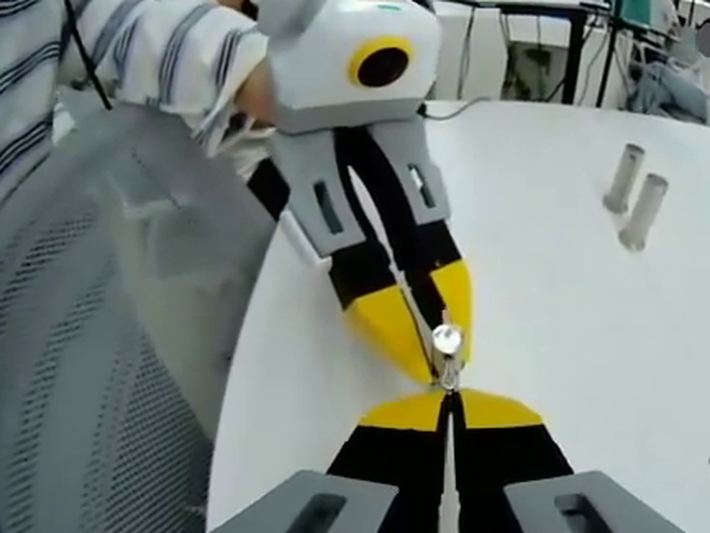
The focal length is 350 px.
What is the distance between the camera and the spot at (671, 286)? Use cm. 18.3 cm.
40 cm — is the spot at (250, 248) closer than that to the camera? Yep.
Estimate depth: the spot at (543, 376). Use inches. 6.6 in.
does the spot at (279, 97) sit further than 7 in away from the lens Nope.
